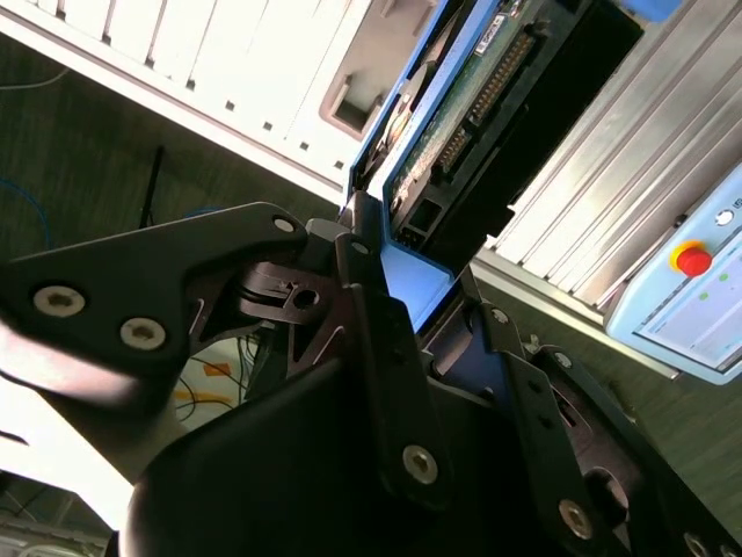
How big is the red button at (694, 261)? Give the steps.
Physical size ≈ 2.9 cm
Edges: (683, 250), (704, 271)
Apparent size = √((704 − 683)² + (271 − 250)²) = 30 px
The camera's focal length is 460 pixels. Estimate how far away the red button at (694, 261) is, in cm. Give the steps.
Depth = focal length × physical size / apparent size = 460 × 2.9 / 30 = 44.5 cm
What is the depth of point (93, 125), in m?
1.26
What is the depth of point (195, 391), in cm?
158.8
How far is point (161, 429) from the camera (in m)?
0.07
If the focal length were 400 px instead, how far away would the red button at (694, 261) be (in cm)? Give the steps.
Depth = focal length × physical size / apparent size = 400 × 2.9 / 30 = 38.7 cm
